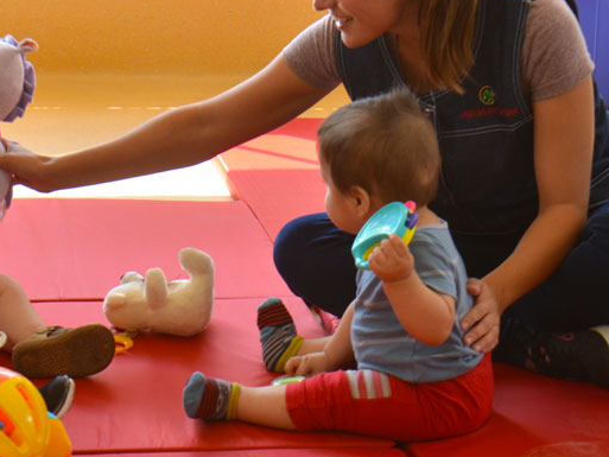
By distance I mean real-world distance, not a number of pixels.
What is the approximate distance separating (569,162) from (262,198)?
115 cm

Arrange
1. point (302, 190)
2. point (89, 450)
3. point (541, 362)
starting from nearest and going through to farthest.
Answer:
point (89, 450) < point (541, 362) < point (302, 190)

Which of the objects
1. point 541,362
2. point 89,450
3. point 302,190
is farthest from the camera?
point 302,190

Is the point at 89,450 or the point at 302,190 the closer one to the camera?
the point at 89,450

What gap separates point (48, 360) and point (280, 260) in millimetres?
508

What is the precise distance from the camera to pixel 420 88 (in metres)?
2.07

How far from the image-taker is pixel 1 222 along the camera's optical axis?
2.69m

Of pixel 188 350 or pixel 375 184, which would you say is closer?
pixel 375 184

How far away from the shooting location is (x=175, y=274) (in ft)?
8.16

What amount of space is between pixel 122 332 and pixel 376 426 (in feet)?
1.91

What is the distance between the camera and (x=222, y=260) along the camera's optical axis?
8.47 feet

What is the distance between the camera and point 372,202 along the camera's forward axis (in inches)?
71.0

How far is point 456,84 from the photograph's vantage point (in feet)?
6.52

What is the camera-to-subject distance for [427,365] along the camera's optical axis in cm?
183

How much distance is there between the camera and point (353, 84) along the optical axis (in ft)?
7.07

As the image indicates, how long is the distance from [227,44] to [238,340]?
247cm

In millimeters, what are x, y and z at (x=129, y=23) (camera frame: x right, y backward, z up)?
(-660, -4385, 777)

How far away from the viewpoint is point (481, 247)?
214 centimetres

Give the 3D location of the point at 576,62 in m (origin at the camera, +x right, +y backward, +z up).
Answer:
(0.45, -1.97, 0.28)

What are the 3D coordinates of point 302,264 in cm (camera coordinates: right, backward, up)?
(0, -222, -7)

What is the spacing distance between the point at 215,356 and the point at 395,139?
59cm

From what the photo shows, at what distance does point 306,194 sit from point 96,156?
891 millimetres

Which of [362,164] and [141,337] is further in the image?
[141,337]
